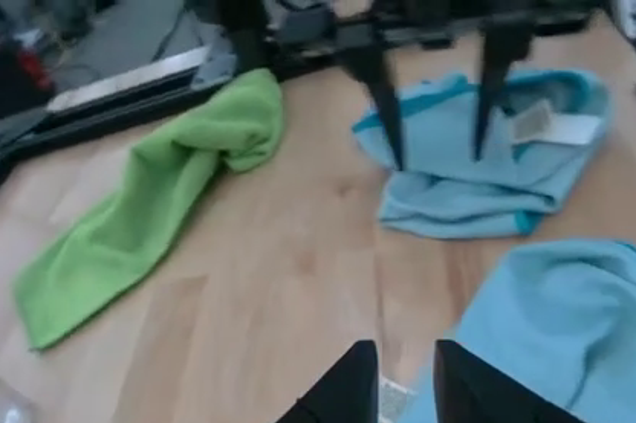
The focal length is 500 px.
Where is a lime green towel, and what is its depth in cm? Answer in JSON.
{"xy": [101, 258], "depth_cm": 43.0}
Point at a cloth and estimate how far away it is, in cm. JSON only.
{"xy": [583, 321], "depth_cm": 25.6}
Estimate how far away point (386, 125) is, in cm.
30.8
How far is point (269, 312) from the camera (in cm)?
35.3
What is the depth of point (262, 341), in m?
0.337
